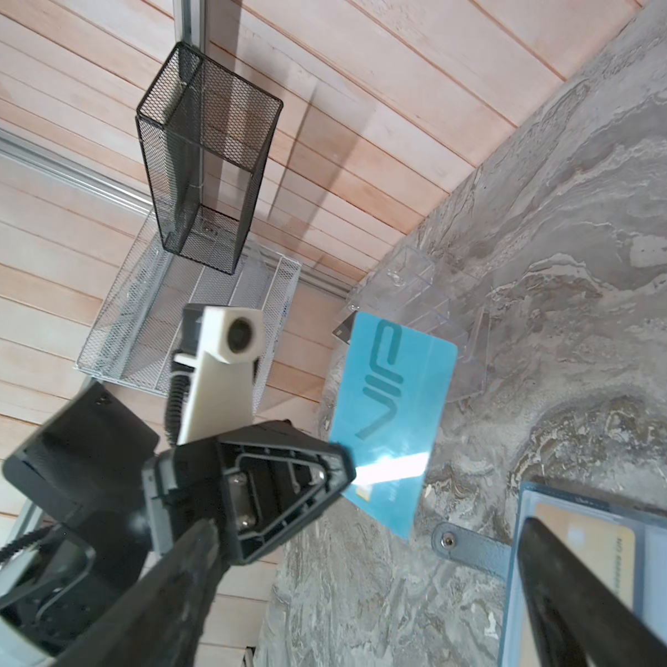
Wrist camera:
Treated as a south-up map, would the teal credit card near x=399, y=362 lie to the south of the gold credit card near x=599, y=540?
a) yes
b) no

a) yes

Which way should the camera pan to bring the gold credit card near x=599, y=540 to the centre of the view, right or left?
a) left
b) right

b) right

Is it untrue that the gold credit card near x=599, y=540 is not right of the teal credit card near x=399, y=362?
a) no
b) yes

b) yes

